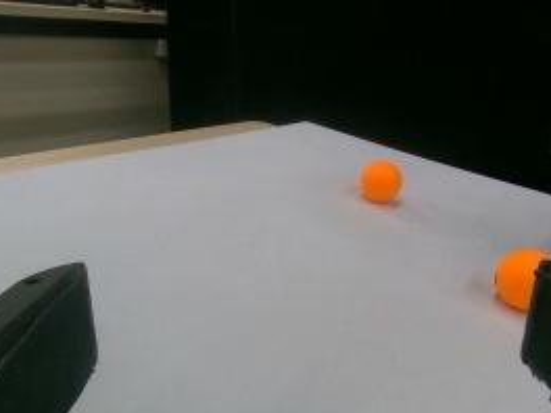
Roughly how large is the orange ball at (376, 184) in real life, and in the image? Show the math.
Physical size ≈ 3.9 cm
Opposite edges: (365, 196), (395, 167)
Size in the image = √((395 − 365)² + (196 − 167)²) = 42 px
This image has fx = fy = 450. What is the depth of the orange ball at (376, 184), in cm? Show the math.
Distance from the camera = focal length × physical size / size in the image = 450 × 3.9 / 42 = 41.8 cm
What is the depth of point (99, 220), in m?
0.348
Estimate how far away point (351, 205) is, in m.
0.431
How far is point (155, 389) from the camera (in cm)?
21.0
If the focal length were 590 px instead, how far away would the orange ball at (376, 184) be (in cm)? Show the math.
Distance from the camera = focal length × physical size / size in the image = 590 × 3.9 / 42 = 54.8 cm
